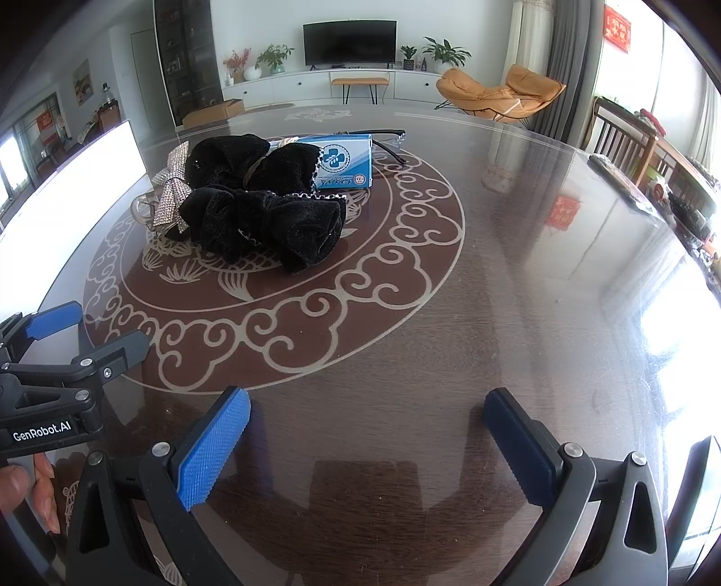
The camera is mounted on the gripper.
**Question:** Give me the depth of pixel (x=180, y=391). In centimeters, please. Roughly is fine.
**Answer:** roughly 11 centimeters

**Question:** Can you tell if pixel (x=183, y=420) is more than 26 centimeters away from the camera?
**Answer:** no

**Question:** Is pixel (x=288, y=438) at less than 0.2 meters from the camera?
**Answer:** yes

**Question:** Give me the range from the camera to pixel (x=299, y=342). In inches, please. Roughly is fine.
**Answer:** roughly 5 inches

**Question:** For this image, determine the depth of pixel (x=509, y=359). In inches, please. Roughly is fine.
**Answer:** roughly 5 inches

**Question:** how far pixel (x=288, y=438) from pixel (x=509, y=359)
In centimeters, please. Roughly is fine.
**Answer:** roughly 11 centimeters

